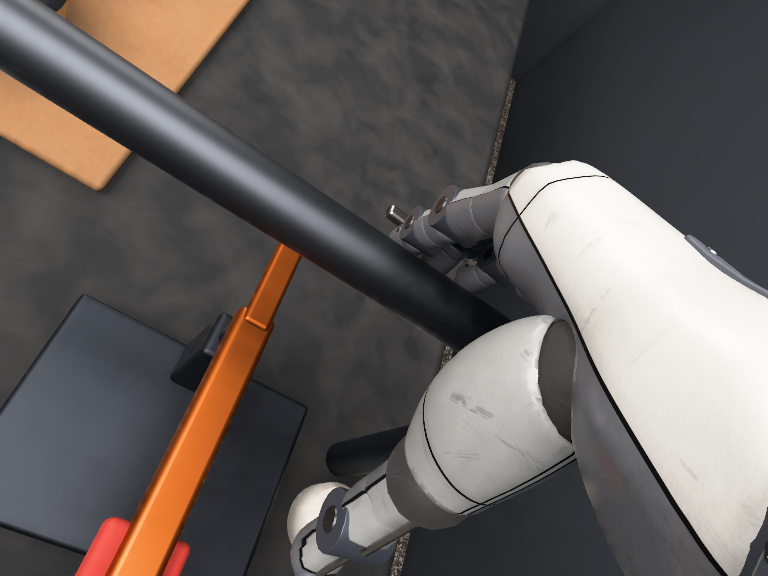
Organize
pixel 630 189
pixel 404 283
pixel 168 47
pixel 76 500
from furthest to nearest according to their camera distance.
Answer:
pixel 630 189 → pixel 168 47 → pixel 76 500 → pixel 404 283

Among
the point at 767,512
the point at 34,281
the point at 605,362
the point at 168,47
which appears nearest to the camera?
the point at 767,512

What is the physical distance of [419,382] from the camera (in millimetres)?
522

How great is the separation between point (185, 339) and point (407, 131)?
359 millimetres

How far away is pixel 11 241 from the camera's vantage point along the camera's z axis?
1.218 feet

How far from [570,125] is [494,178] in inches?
12.63

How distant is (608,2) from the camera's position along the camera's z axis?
1.850m

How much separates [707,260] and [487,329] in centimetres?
12.5

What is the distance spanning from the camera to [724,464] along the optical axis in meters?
0.066

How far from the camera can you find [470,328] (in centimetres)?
21.7

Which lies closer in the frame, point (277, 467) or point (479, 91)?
point (277, 467)

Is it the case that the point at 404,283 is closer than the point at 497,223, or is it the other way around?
the point at 497,223

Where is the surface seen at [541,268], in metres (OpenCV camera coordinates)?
(0.032, -0.004, 0.110)

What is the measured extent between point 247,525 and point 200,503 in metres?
0.036

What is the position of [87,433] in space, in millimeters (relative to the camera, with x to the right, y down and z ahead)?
(-182, 89, 337)

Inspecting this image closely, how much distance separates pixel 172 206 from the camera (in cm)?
44.4

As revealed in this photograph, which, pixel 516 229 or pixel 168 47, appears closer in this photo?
pixel 516 229

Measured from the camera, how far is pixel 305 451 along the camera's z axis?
1.431 ft

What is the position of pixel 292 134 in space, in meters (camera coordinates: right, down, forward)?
(-0.090, -0.151, 0.539)

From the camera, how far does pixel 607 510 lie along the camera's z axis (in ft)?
0.266

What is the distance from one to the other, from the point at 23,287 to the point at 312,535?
0.313 m

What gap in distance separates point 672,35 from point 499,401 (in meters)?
1.657

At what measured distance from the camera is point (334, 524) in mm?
143
